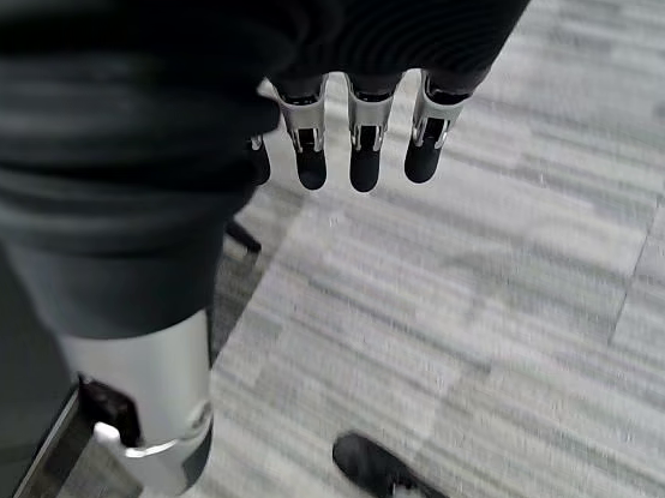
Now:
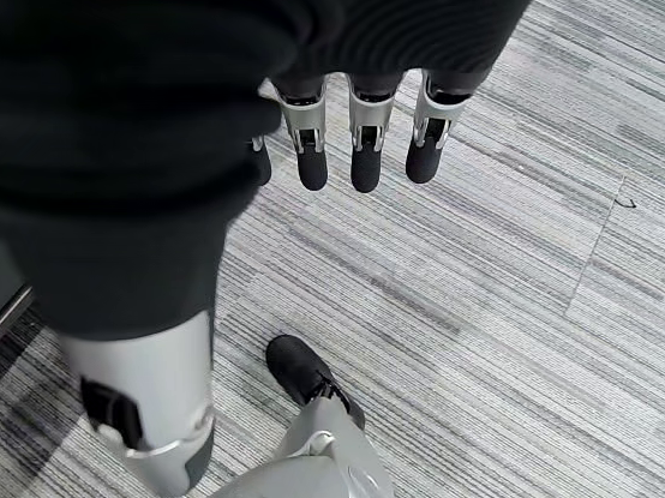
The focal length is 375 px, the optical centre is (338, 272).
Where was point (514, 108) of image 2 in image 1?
[527, 114]
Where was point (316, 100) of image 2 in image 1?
on the gripper
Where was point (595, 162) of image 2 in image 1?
[630, 159]
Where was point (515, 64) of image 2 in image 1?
[523, 63]
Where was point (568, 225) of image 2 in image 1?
[604, 236]
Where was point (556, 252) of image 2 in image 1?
[593, 270]
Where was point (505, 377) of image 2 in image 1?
[547, 418]
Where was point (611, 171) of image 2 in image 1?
[650, 165]
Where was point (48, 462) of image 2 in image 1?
out of view
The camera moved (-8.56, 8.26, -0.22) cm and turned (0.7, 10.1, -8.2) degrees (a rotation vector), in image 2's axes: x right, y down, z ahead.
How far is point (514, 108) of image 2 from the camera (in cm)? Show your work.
Same point in image 1: (527, 114)
Lens distortion: small
Without the rotation = (527, 114) rotated by (-0.7, -10.1, 8.2) degrees = (468, 152)
Disparity in x = 468 − 514 = -46 px
Pixels from centre = 468 − 338 = 130 px
Depth = (focal length × move right − pixels from centre × move ahead) / disparity = (375 × (-8.56) − 130 × (-0.22)) / (-46) = (-3210 − (-28.6)) / (-46) = -3181.4 / (-46) = 69.2 cm
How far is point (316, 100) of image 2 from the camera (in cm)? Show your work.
Same point in image 1: it moves with the camera, so can't triangulate
Estimated depth ≈ 13.6 cm
